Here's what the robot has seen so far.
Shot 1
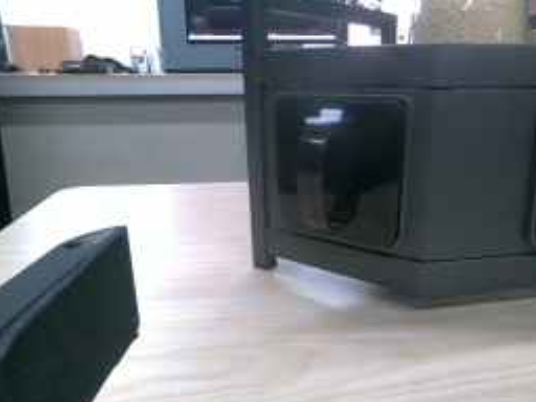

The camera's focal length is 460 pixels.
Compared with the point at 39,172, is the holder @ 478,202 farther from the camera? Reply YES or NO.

NO

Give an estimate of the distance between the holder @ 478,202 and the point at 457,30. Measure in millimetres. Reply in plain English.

I'd say 129mm.

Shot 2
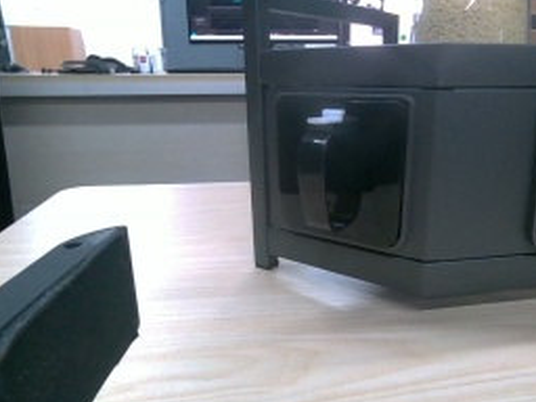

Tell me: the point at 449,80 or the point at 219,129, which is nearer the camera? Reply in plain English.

The point at 449,80 is in front.

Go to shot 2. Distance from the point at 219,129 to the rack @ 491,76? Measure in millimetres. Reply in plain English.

Just about 1476mm.

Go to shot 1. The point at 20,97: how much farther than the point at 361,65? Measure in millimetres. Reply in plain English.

1348mm more distance.

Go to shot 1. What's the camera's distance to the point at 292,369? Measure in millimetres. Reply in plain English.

About 165mm.

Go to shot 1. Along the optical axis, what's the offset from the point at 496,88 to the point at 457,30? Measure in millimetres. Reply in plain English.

Depth difference is 86mm.

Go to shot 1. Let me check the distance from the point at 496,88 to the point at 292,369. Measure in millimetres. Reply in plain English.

Roughly 137mm in a straight line.

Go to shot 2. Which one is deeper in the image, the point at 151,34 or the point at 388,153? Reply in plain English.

It would be the point at 151,34.

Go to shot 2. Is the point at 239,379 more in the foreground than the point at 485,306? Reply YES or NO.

YES

